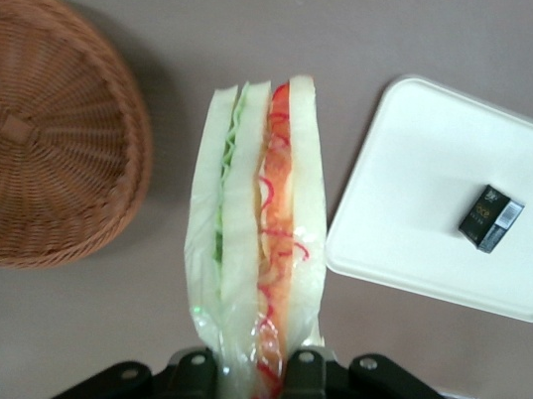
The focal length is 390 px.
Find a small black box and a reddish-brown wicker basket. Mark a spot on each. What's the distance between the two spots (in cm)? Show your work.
Small black box: pixel (491, 216), depth ≈ 46.9 cm
Reddish-brown wicker basket: pixel (59, 127), depth ≈ 41.1 cm
Gap in the image plane ≈ 50.2 cm
Depth gap = 46.9 - 41.1 = 5.8 cm
Total distance = √(gap in the image plane² + depth gap²) = √(50.2² + 5.8²) = 50.5 cm
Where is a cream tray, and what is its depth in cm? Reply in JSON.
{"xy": [426, 235], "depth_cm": 51.7}
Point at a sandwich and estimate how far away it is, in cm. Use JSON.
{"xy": [260, 235], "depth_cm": 12.9}
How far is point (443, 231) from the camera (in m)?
0.518
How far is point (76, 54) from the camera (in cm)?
38.8
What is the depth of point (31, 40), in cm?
38.1
